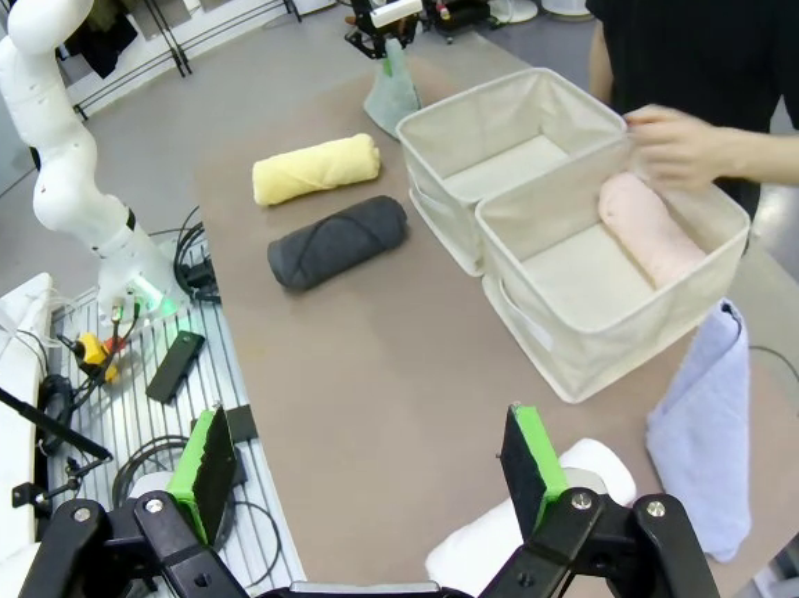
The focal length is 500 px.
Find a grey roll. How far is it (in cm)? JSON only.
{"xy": [348, 237], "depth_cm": 71.3}
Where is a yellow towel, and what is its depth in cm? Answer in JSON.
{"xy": [345, 161], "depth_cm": 83.0}
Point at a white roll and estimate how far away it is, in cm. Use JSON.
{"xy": [464, 562], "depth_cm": 40.1}
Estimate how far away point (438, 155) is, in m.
0.777
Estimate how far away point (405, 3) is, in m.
0.668
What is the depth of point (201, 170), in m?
1.050
